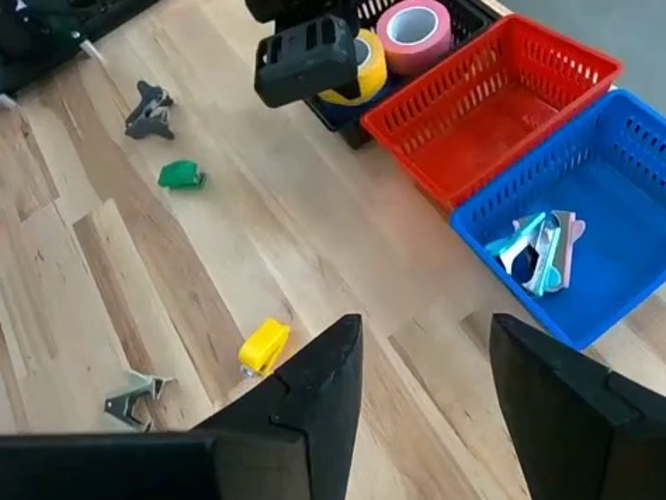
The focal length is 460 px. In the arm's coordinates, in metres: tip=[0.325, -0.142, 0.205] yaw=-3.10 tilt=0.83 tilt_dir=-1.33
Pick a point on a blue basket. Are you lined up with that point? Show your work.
Blue basket: pixel (620, 169)
Going straight down, the gripper lands at: (475, 422)
Gap right in the picture ~ 0.120 m
Gap up in the picture ~ 0.175 m
Picture right, in the arm's axes = (cos(yaw), sin(yaw)) = (cos(-3.10), sin(-3.10)) = (-0.999, -0.042)
Picture up, in the arm's axes = (-sin(yaw), cos(yaw)) = (0.042, -0.999)
Move = gap right * picture right + gap up * picture up = 0.120 * (-0.999, -0.042) + 0.175 * (0.042, -0.999) = (-0.113, -0.180) m
Goal = tip + move = (0.325, -0.142) + (-0.113, -0.180) = (0.212, -0.322) m
Length of the move = sqrt((-0.113)**2 + (-0.180)**2) = 0.213 m
Lined up (within 0.02 m)? 0.213 >= 0.02, so no
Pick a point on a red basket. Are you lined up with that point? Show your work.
Red basket: pixel (472, 114)
Going straight down, the gripper lands at: (475, 422)
Gap right in the picture ~ 0.016 m
Gap up in the picture ~ 0.245 m
Picture right, in the arm's axes = (cos(yaw), sin(yaw)) = (cos(-3.10), sin(-3.10)) = (-0.999, -0.042)
Picture up, in the arm's axes = (-sin(yaw), cos(yaw)) = (0.042, -0.999)
Move = gap right * picture right + gap up * picture up = 0.016 * (-0.999, -0.042) + 0.245 * (0.042, -0.999) = (-0.006, -0.245) m
Goal = tip + move = (0.325, -0.142) + (-0.006, -0.245) = (0.319, -0.387) m
Length of the move = sqrt((-0.006)**2 + (-0.245)**2) = 0.245 m
Lined up (within 0.02 m)? 0.245 >= 0.02, so no
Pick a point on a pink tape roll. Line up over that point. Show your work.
Pink tape roll: pixel (413, 25)
Going straight down, the gripper lands at: (475, 422)
Gap right in the picture ~ -0.026 m
Gap up in the picture ~ 0.311 m
Picture right, in the arm's axes = (cos(yaw), sin(yaw)) = (cos(-3.10), sin(-3.10)) = (-0.999, -0.042)
Picture up, in the arm's axes = (-sin(yaw), cos(yaw)) = (0.042, -0.999)
Move = gap right * picture right + gap up * picture up = -0.026 * (-0.999, -0.042) + 0.311 * (0.042, -0.999) = (0.039, -0.310) m
Goal = tip + move = (0.325, -0.142) + (0.039, -0.310) = (0.364, -0.452) m
Length of the move = sqrt(0.039**2 + (-0.310)**2) = 0.312 m
Lined up before the move (within 0.02 m)? 0.312 >= 0.02, so no
